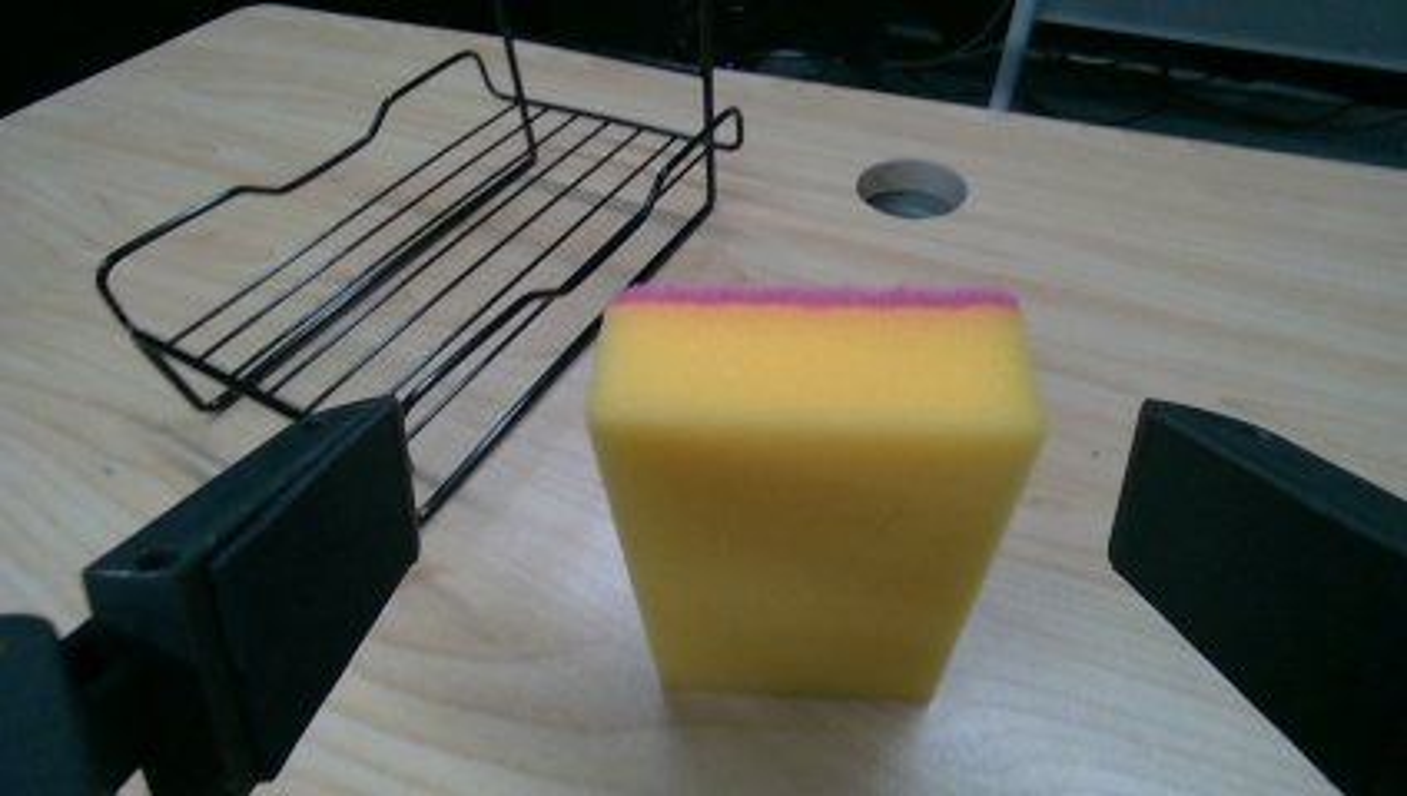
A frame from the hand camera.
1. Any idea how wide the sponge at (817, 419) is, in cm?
To fit around the sponge at (817, 419), the fingers should spread 6.7 cm.
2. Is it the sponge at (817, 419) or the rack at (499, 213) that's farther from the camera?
Between the sponge at (817, 419) and the rack at (499, 213), the one lying at greater depth is the rack.
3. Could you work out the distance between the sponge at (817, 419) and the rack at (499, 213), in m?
The sponge at (817, 419) and the rack at (499, 213) sit about 0.277 m from each other.
